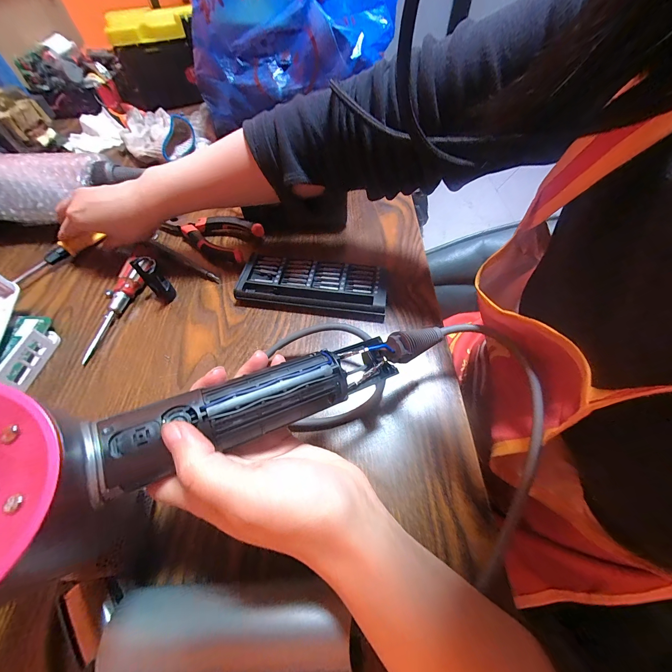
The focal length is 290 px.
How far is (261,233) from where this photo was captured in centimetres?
35.9

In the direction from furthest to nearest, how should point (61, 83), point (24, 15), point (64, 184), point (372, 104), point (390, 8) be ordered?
point (24, 15)
point (61, 83)
point (390, 8)
point (64, 184)
point (372, 104)

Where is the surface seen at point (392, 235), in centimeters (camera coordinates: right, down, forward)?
(7.1, -12.6, 36.6)

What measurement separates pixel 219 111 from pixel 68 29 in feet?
2.267

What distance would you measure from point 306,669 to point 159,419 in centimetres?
13.3

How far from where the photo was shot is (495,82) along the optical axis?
0.175 meters

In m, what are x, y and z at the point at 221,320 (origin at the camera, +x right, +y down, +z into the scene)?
(-0.117, -0.016, 0.297)

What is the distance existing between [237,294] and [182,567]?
22.3cm

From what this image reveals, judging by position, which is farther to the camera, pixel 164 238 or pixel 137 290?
pixel 164 238

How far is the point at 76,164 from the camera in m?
0.335

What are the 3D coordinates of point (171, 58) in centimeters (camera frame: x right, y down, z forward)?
(-30.2, -51.2, 53.4)

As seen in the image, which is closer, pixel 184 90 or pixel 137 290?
pixel 137 290

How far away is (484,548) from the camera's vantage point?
18.5 centimetres

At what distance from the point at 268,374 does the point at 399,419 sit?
12.5cm

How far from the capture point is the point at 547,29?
157 millimetres

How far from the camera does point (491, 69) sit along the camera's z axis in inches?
6.90

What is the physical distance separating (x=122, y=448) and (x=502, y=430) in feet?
0.841

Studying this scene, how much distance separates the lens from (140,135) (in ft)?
1.564

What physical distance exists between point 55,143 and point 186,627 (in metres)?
0.684

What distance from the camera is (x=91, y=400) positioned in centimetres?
24.6

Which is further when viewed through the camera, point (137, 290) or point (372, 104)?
point (137, 290)

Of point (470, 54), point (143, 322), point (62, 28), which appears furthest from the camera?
point (62, 28)

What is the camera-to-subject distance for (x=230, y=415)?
14.2 cm
